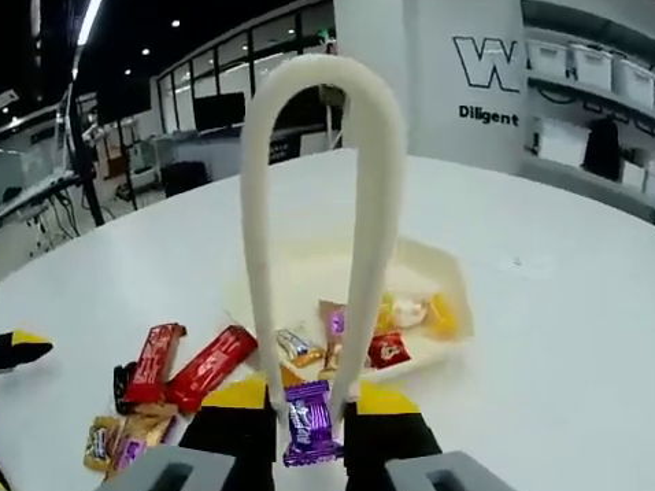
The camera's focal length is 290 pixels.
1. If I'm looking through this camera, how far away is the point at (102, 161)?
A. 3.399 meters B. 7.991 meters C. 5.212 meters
A. 3.399 meters
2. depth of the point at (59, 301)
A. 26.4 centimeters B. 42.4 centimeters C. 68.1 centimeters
A. 26.4 centimeters
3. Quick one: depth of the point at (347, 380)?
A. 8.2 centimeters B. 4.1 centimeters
A. 8.2 centimeters
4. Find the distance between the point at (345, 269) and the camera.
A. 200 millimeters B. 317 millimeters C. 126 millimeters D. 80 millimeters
B. 317 millimeters
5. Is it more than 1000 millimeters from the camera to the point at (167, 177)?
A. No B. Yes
B. Yes
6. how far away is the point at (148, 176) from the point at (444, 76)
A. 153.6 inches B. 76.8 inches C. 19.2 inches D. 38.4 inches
A. 153.6 inches
